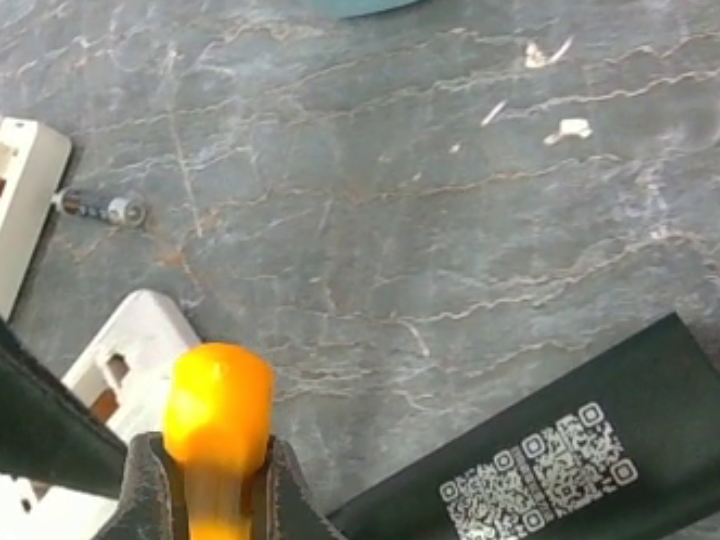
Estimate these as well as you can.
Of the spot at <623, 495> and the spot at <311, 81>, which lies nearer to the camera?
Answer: In the depth comparison of the spot at <623, 495> and the spot at <311, 81>, the closer one is the spot at <623, 495>.
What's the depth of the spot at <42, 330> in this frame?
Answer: The estimated depth of the spot at <42, 330> from the camera is 31 centimetres.
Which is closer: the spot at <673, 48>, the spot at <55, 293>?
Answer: Looking at the spot at <673, 48> and the spot at <55, 293>, what sits nearer the lens is the spot at <673, 48>.
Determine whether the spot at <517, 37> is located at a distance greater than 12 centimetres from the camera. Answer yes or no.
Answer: Yes
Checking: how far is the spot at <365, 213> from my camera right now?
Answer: From the viewpoint of this photo, the spot at <365, 213> is 25 centimetres away.
